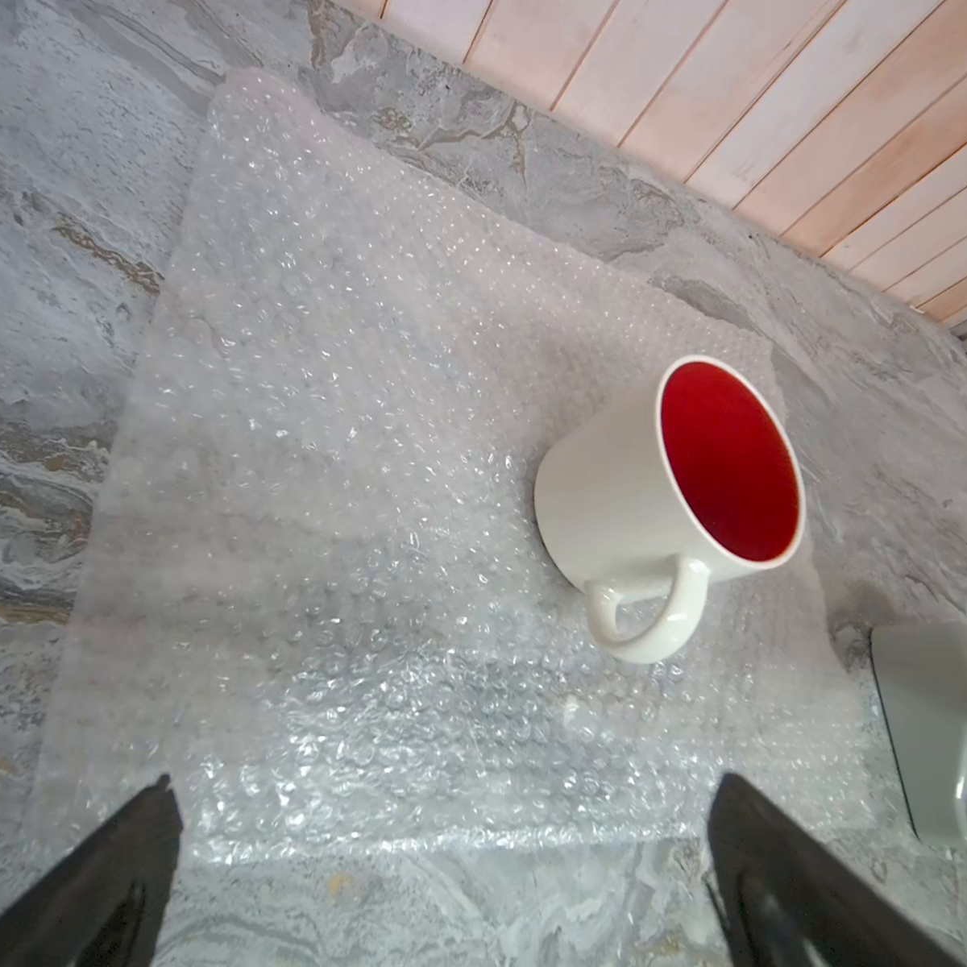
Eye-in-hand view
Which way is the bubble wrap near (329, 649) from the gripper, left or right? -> Left, no doubt.
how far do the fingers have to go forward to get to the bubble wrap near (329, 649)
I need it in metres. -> Approximately 0.091 m.
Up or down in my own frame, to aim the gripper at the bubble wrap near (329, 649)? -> You'd move down.
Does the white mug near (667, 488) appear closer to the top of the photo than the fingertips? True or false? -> True.
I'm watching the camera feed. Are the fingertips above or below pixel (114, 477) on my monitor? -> The fingertips appear below pixel (114, 477) in the shot.
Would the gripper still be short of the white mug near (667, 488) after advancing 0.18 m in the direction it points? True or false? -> False.
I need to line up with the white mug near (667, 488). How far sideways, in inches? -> Maybe 3.3 in to the right.
